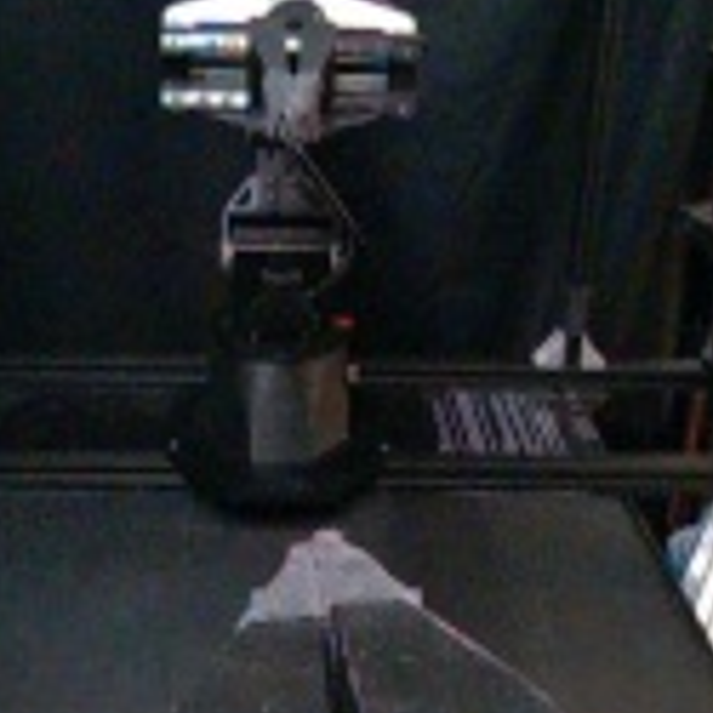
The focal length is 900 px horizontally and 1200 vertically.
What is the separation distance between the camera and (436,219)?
3.478ft

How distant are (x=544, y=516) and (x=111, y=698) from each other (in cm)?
41.0

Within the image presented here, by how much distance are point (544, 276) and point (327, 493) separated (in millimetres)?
422

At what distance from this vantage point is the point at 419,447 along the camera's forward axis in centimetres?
90.9

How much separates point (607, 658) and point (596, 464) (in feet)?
0.728

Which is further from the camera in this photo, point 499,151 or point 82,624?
point 499,151

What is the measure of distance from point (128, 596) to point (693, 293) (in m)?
0.761

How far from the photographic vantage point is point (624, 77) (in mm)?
1055

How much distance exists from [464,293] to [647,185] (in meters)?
0.225

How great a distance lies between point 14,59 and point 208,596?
0.545 m

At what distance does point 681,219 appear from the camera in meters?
1.105

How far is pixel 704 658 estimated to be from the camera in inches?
26.99

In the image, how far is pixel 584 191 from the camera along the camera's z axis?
1.044 metres

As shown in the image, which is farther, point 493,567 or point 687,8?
point 687,8

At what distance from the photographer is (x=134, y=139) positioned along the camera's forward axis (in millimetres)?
1018

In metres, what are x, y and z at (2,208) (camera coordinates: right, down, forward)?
(-0.412, -0.129, 1.026)

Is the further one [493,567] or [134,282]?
[134,282]

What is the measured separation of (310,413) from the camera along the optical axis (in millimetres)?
805

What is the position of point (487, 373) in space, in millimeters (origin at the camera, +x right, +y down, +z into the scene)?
(148, 16, 1032)

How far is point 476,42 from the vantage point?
39.53 inches

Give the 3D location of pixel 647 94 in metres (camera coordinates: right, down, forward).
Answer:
(0.327, -0.220, 1.050)
